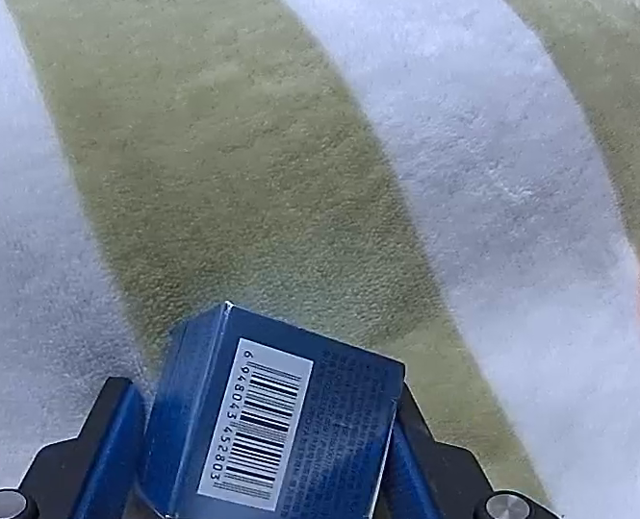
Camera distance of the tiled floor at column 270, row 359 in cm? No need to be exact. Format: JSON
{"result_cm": null}
